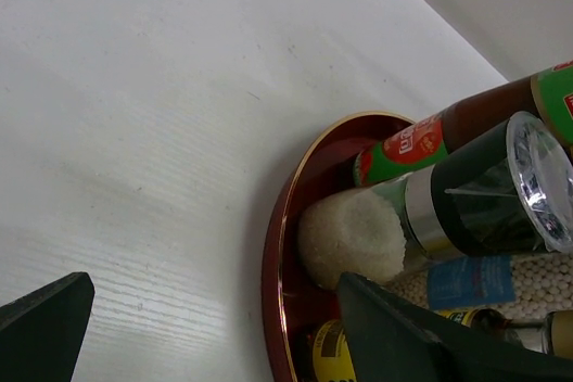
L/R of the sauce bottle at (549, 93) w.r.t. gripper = Right.
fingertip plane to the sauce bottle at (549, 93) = 9.8 centimetres.
